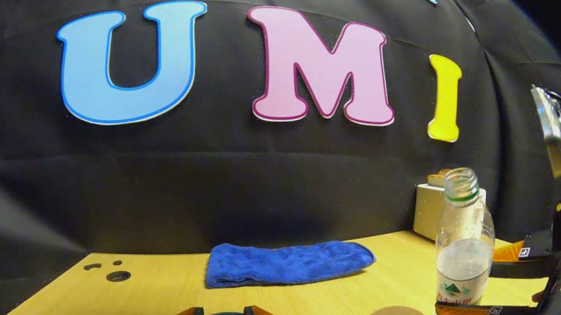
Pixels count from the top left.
> In this picture, how far from the camera is point [392, 253] (cm)? Round it.
54
> Could you work out the distance between point [179, 277] and point [184, 138] (cm)? Round it.
33
> How far back from the lens is point [51, 237] (cm)? Round it.
40
